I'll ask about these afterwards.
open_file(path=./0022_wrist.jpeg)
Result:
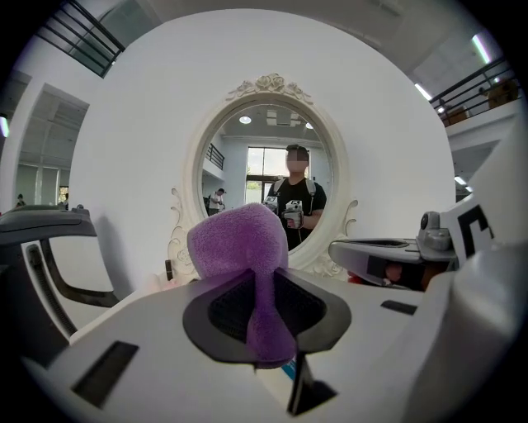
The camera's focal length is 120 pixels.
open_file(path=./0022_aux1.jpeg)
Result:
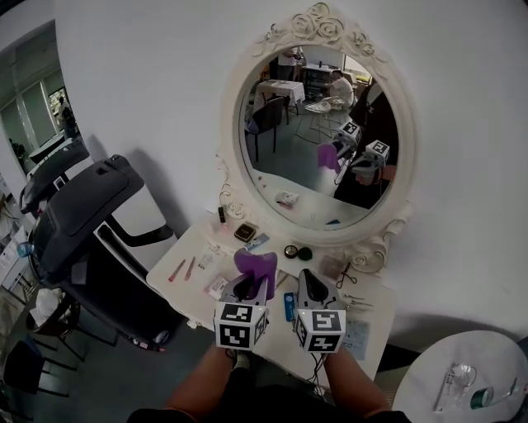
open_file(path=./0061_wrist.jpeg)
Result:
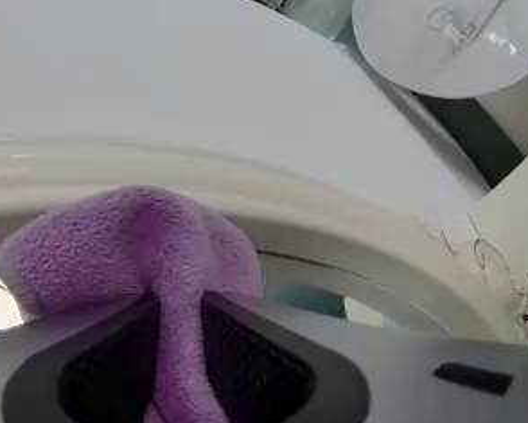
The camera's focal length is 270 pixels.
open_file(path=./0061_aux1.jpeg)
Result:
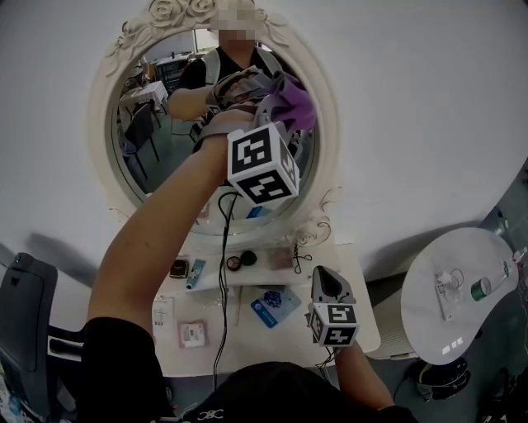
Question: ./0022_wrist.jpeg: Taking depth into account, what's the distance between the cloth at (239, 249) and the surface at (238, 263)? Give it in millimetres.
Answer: 13 millimetres

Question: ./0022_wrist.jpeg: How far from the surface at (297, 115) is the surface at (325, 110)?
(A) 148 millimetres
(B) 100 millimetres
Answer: (B) 100 millimetres

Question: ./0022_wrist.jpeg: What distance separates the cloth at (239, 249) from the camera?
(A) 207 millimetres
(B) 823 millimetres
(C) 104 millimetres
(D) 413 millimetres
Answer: (C) 104 millimetres

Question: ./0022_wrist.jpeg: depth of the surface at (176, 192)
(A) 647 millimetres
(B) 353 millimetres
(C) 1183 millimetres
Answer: (B) 353 millimetres

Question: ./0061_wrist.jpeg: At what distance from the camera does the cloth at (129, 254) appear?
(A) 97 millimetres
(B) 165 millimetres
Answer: (A) 97 millimetres

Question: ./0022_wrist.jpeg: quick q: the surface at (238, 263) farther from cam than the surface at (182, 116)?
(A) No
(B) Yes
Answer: (A) No

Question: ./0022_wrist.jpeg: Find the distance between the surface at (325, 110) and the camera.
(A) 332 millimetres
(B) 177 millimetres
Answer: (A) 332 millimetres

